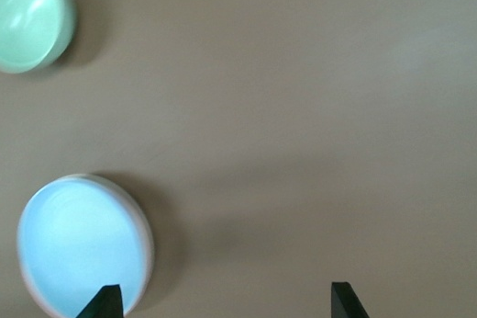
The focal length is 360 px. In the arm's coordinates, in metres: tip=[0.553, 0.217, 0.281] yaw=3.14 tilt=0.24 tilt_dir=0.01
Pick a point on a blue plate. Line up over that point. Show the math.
Blue plate: pixel (79, 246)
Going straight down, the gripper lands at: (293, 182)
Error right in the image: about -0.275 m
Error up in the image: about -0.085 m
Image right, in the arm's axes = (cos(yaw), sin(yaw)) = (cos(3.14), sin(3.14)) = (-1.000, 0.002)
Image up, in the arm's axes = (-sin(yaw), cos(yaw)) = (-0.002, -1.000)
Move = error right * image right + error up * image up = -0.275 * (-1.000, 0.002) + (-0.085) * (-0.002, -1.000) = (0.275, 0.084) m
Target = tip + move = (0.553, 0.217) + (0.275, 0.084) = (0.828, 0.301) m
Length of the move = sqrt(0.275^2 + 0.084^2) = 0.288 m
Lined up to begin with (within 0.02 m)? 0.288 >= 0.02, so no
